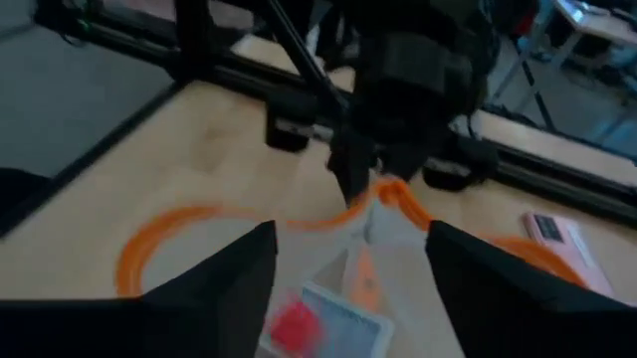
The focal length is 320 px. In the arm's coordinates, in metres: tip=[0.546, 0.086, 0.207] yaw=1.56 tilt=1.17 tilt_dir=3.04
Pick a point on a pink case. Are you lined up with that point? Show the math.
Pink case: pixel (571, 249)
Going straight down, the gripper lands: below the picture
Gap right in the picture ≈ 0.337 m
Gap up in the picture ≈ 0.156 m
Picture right, in the arm's axes = (cos(yaw), sin(yaw)) = (cos(1.56), sin(1.56)) = (0.011, 1.000)
Picture up, in the arm's axes = (-sin(yaw), cos(yaw)) = (-1.000, 0.011)
Move = gap right × picture right + gap up × picture up = 0.337 × (0.011, 1.000) + 0.156 × (-1.000, 0.011) = (-0.152, 0.339) m
Goal = tip + move = (0.546, 0.086) + (-0.152, 0.339) = (0.394, 0.425) m
Distance to move = √((-0.152)² + 0.339²) = 0.372 m
Lined up (within 0.02 m)? 0.372 ≥ 0.02, so no
